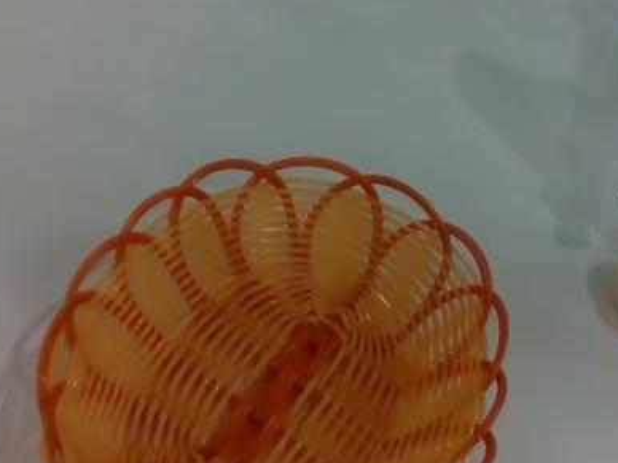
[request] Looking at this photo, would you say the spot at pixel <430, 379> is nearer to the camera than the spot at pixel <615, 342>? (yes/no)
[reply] Yes.
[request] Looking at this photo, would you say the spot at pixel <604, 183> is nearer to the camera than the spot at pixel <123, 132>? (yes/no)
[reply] No.
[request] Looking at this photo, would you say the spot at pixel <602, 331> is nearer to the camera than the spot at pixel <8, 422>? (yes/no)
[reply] No.
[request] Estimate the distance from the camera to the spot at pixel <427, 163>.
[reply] 45.8 cm.
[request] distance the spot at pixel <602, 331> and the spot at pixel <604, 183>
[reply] 10.1 cm.
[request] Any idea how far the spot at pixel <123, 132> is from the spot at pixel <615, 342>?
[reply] 22.8 cm.
